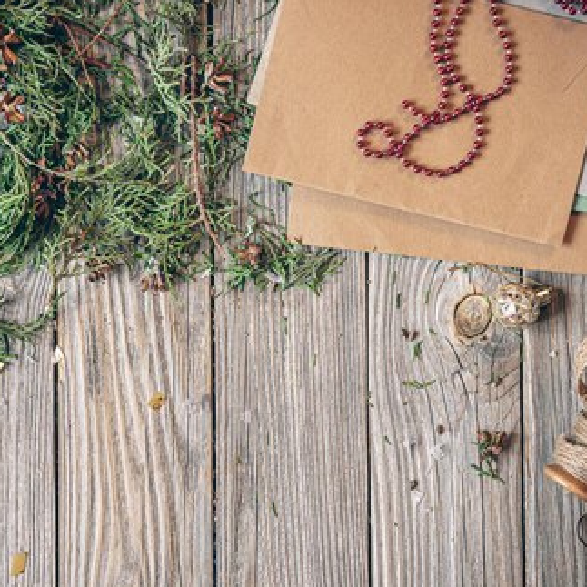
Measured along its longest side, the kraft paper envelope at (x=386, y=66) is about 16.5 cm.
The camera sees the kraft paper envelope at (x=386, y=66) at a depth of 65.0 cm.
